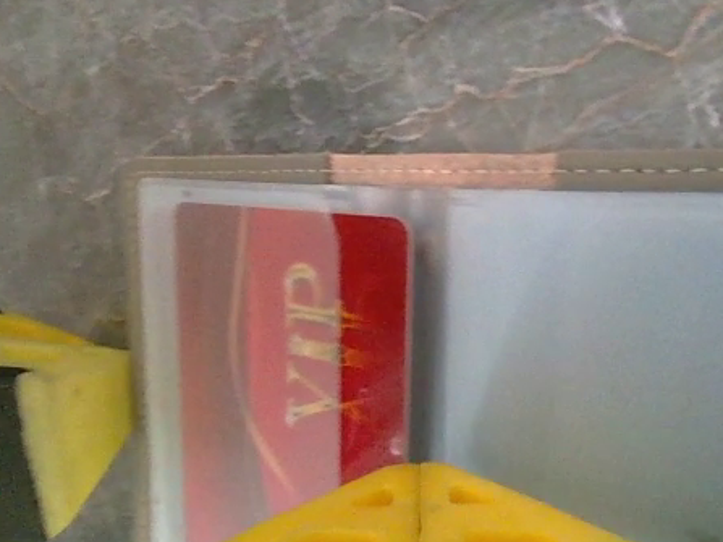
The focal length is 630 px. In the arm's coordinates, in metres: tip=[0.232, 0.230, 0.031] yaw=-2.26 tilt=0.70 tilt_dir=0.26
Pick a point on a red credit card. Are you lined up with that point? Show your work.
Red credit card: pixel (303, 343)
Spot straight below the gripper: (465, 468)
Offset right in the picture ~ -0.027 m
Offset up in the picture ~ 0.019 m
Picture right, in the arm's axes = (cos(yaw), sin(yaw)) = (cos(-2.26), sin(-2.26)) = (-0.636, -0.772)
Picture up, in the arm's axes = (-sin(yaw), cos(yaw)) = (0.772, -0.636)
Move = offset right * picture right + offset up * picture up = -0.027 * (-0.636, -0.772) + 0.019 * (0.772, -0.636) = (0.032, 0.009) m
Goal = tip + move = (0.232, 0.230) + (0.032, 0.009) = (0.264, 0.239) m
Distance to move = sqrt(0.032**2 + 0.009**2) = 0.033 m
Lined up (within 0.02 m)? 0.033 >= 0.02, so no
